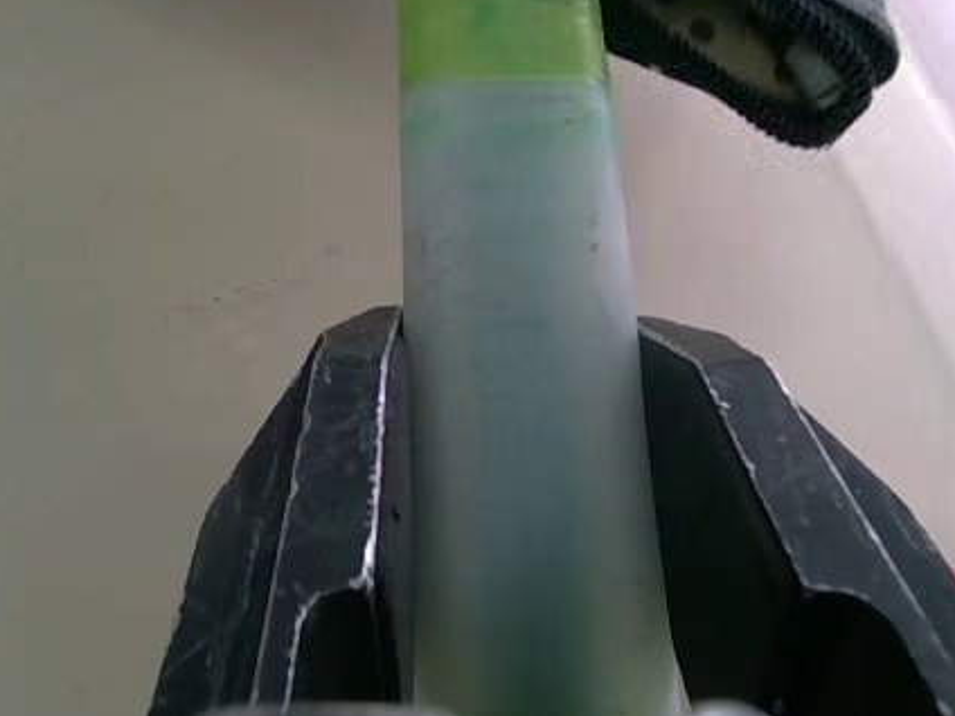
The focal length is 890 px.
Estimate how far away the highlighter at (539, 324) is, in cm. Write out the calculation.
Physical size ≈ 2.3 cm
Opposite edges: (403, 328), (635, 322)
Size in pixels = √((635 - 403)² + (328 - 322)²) = 232 px
Distance = focal length × physical size / size in pixels = 890 × 2.3 / 232 = 8.8 cm
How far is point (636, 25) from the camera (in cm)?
11.7
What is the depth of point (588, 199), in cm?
9.0
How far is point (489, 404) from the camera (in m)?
0.081
